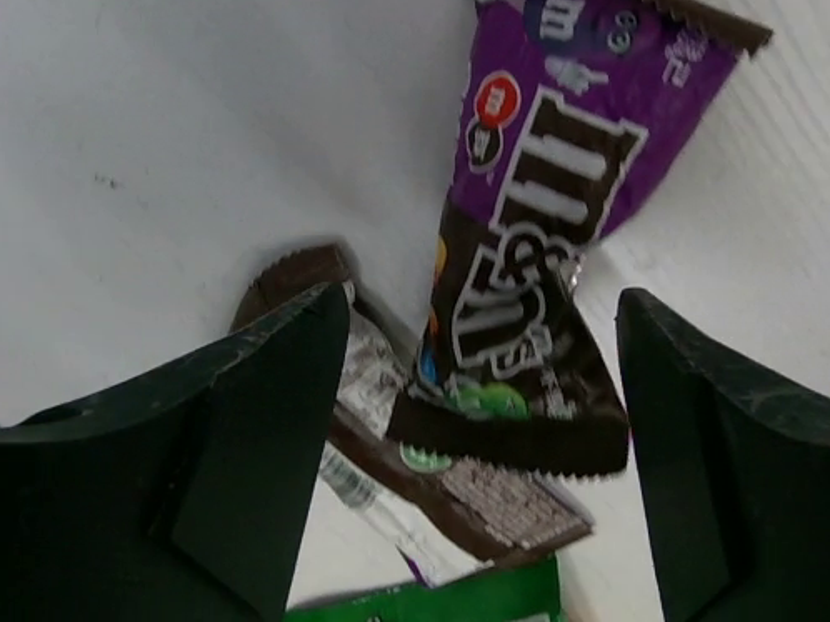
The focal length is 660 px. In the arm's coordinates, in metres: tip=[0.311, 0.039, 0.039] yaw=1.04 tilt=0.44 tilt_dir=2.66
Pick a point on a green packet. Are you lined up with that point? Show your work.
Green packet: at (505, 596)
Going straight down, the gripper lands at: (478, 301)
Error right in the image ≈ 0.005 m
Error up in the image ≈ -0.133 m
Image right, in the arm's axes = (cos(yaw), sin(yaw)) = (cos(1.04), sin(1.04)) = (0.506, 0.862)
Image up, in the arm's axes = (-sin(yaw), cos(yaw)) = (-0.862, 0.506)
Move = error right × image right + error up × image up = 0.005 × (0.506, 0.862) + (-0.133) × (-0.862, 0.506) = (0.117, -0.063) m
New position = tip + move = (0.311, 0.039) + (0.117, -0.063) = (0.428, -0.024) m
Length of the move = √(0.117² + (-0.063)²) = 0.133 m
Lined up (within 0.02 m)? 0.133 ≥ 0.02, so no
